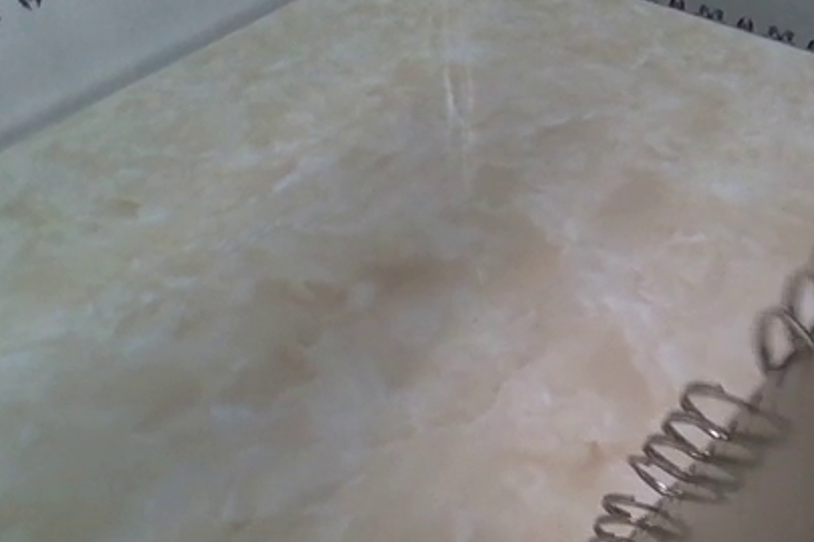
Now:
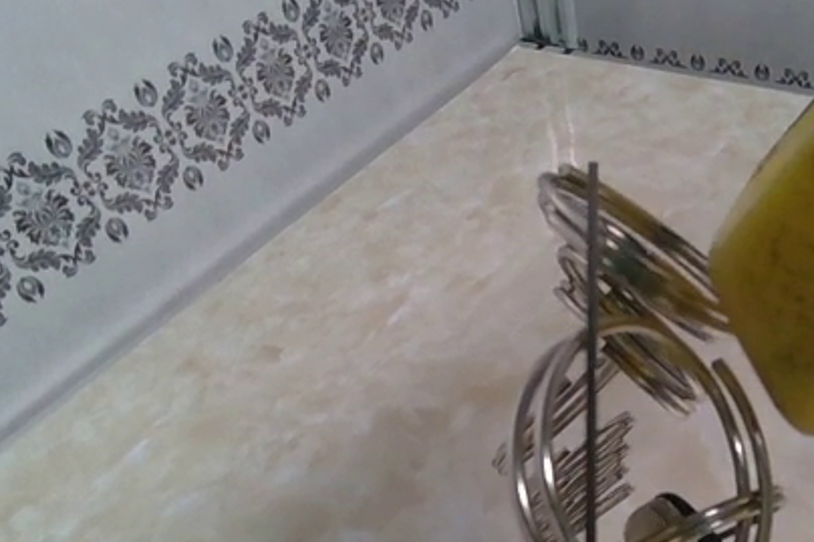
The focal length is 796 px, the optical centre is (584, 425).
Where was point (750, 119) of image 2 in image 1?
[672, 40]
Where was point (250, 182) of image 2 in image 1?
[102, 18]
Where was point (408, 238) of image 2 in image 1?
[297, 106]
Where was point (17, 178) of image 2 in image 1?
out of view
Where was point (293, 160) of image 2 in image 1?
[157, 3]
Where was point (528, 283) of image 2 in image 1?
[438, 166]
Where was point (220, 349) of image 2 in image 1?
[58, 197]
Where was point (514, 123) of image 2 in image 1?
[421, 7]
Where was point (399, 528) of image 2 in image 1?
[286, 406]
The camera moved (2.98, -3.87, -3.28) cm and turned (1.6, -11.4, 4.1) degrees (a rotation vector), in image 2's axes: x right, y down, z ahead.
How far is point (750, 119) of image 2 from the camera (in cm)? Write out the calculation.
Same point in image 1: (672, 40)
Lens distortion: small
Without the rotation = (672, 40) rotated by (-1.6, 11.4, -4.1) degrees = (807, 41)
Shift in y = 41 - 119 = -78 px
Pixels from centre = 41 - 425 = -384 px
Depth = (focal length * move down - pixels from centre * move ahead) / shift = (796 * (-3.87) - (-384) * (-3.28)) / (-78) = (-3080.52 - 1259.52) / (-78) = -4340.04 / (-78) = 55.6 cm
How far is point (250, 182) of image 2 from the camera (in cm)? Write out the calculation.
Same point in image 1: (102, 18)
Lens distortion: too large to triangulate
Depth by eye: about 53.7 cm
